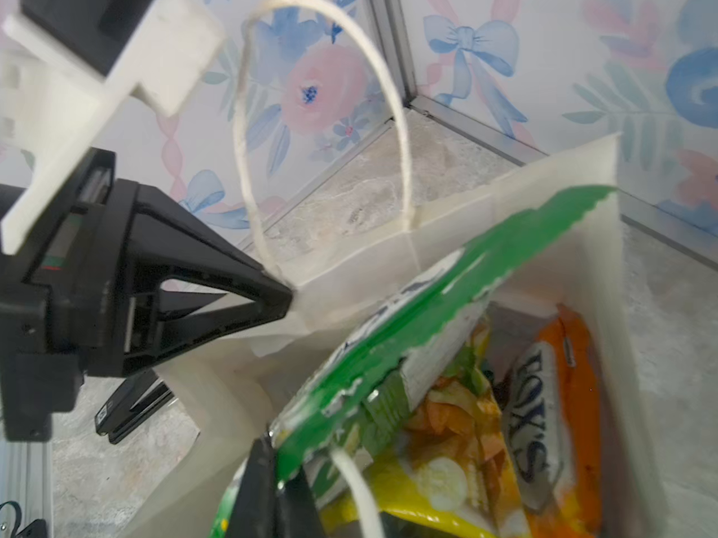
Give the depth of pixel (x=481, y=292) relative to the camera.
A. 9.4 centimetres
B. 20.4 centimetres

A

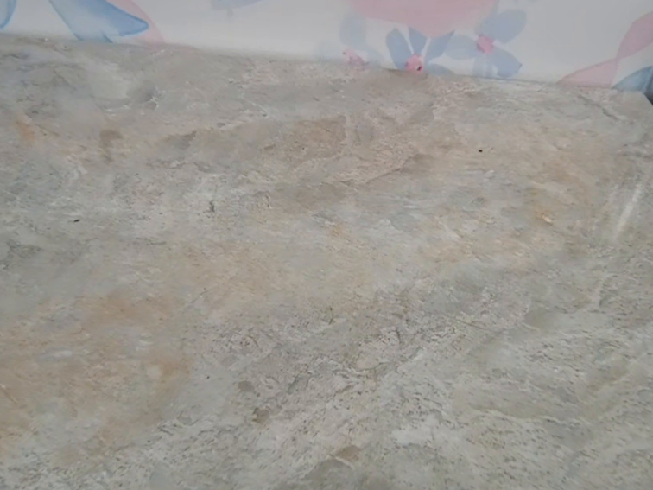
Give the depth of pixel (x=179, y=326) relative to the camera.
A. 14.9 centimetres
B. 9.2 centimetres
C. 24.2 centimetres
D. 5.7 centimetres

C

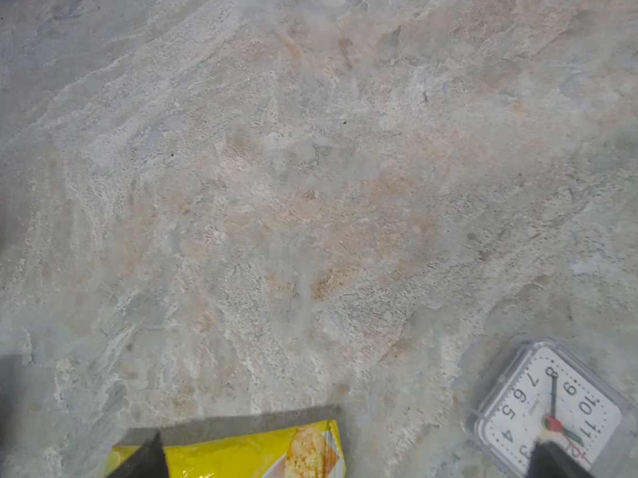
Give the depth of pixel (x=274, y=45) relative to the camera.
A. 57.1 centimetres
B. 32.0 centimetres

B

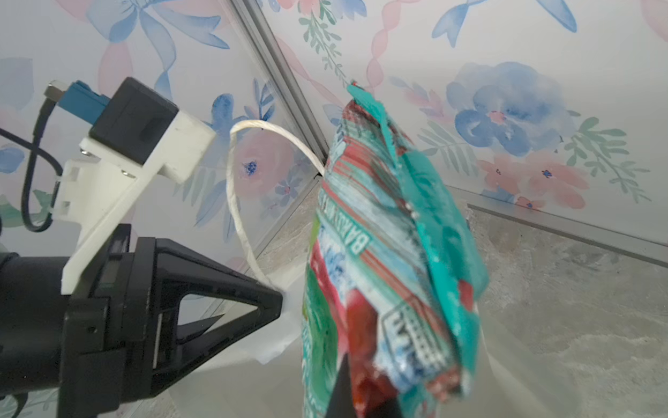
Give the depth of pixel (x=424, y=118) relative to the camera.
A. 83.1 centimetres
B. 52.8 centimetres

B

